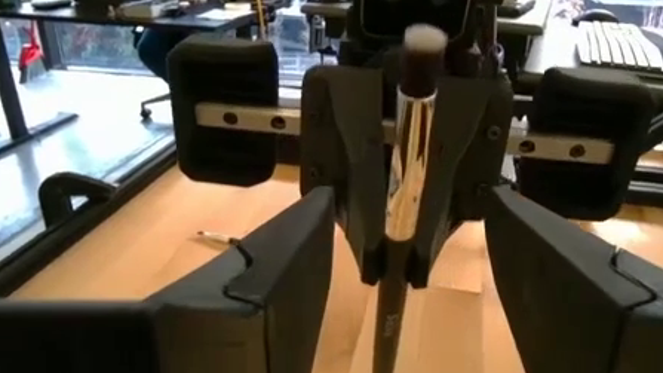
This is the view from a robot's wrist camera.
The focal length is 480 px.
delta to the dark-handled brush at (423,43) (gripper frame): 0.000 m to the right, 0.037 m up, 0.000 m back
